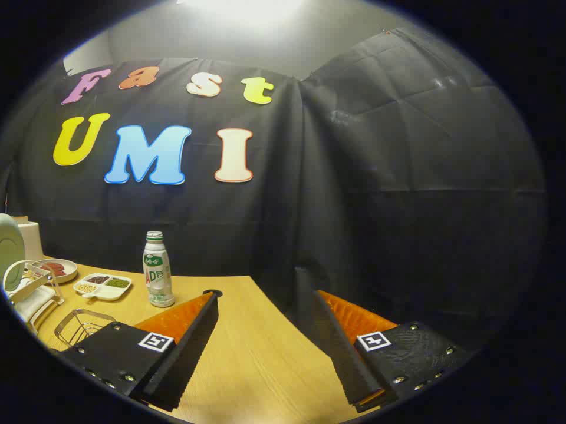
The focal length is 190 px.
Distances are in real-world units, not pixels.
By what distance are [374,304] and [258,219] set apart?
611 mm

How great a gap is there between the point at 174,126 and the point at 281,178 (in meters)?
0.584

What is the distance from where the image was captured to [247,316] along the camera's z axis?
1.011 feet

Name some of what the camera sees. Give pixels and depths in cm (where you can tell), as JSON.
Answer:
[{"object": "pale green plate", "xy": [5, 248]}, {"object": "white bottle", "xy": [158, 270], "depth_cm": 33.3}, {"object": "shallow dish", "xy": [58, 270]}, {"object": "dish rack", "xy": [30, 295]}, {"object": "small white divided tray", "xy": [103, 286]}, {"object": "wire basket", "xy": [84, 327]}]

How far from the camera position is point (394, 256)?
0.522 m

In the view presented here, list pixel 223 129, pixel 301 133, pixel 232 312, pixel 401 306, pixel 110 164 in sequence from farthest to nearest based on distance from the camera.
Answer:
1. pixel 301 133
2. pixel 223 129
3. pixel 110 164
4. pixel 401 306
5. pixel 232 312

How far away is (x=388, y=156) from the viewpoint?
22.84 inches

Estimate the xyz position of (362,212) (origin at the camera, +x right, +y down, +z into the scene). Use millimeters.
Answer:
(282, 1, 647)

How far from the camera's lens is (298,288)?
0.736m

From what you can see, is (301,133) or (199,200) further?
(301,133)

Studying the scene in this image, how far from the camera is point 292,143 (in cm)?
92.7

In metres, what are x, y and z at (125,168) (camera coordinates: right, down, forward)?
(-0.620, -0.210, 0.564)

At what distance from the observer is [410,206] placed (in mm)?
501

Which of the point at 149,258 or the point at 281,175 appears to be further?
the point at 281,175

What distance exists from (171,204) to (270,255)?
0.492m

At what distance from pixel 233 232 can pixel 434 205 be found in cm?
74.2

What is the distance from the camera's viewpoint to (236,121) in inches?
33.02

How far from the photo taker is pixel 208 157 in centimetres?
75.8
